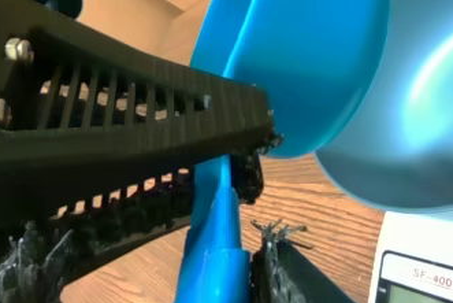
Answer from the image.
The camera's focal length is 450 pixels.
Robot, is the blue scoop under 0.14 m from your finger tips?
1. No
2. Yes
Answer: 2
